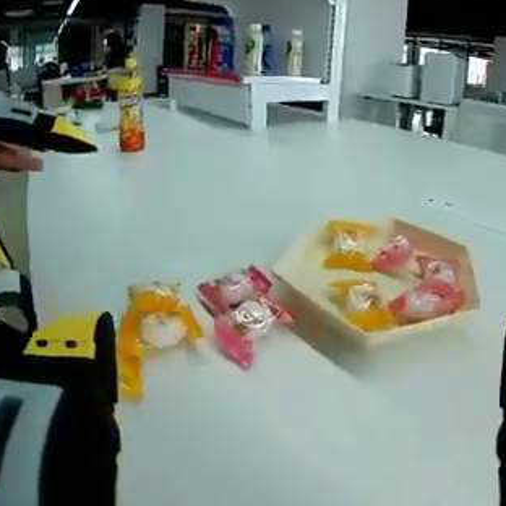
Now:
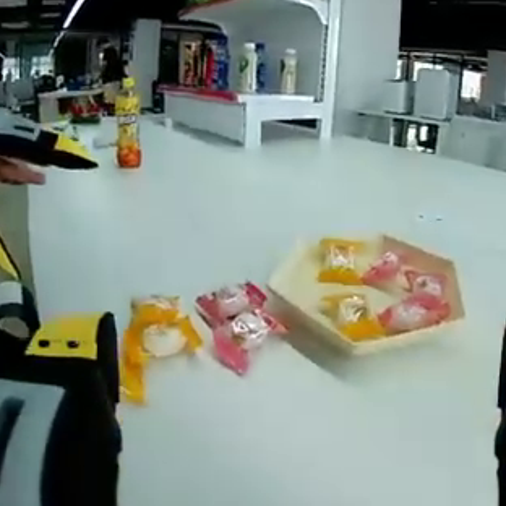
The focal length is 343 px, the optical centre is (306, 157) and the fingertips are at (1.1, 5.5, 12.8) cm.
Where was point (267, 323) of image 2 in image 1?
[273, 312]
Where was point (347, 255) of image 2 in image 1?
[357, 239]
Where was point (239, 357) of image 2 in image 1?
[242, 348]
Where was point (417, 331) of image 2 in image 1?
[431, 321]
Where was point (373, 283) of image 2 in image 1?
[384, 268]
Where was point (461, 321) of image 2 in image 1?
[475, 311]
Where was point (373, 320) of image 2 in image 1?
[384, 308]
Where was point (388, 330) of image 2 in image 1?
[400, 319]
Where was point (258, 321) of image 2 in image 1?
[263, 310]
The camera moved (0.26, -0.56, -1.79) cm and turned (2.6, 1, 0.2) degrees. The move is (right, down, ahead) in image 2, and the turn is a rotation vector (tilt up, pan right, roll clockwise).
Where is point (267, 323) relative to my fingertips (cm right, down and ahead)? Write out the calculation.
In image 1: (273, 312)
Lens distortion: too large to triangulate
Depth by eye ≈ 27.4 cm
Right of the camera ≈ -3.4 cm
Down from the camera ≈ 14.6 cm
From the fingertips = (right, down, depth) - fingertips = (-3.4, 14.6, 27.4) - (1.1, 5.5, 12.8) = (-4.5, 9.1, 14.6) cm
Would the fingertips close on that exact spot? no
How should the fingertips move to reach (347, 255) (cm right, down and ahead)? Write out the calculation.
In image 1: (357, 239)
Lens distortion: small
Corrected for the turn = (357, 239) rotated by (-2.6, -1, -0.2) degrees = (352, 255)
Parallax in x = 352 - 347 = 5 px, too small to triangulate
Depth by eye ≈ 38.8 cm
Right of the camera ≈ 4.8 cm
Down from the camera ≈ 11.5 cm
From the fingertips = (right, down, depth) - fingertips = (4.8, 11.5, 38.8) - (1.1, 5.5, 12.8) = (3.7, 6.0, 26.0) cm
Would the fingertips close on that exact spot? no
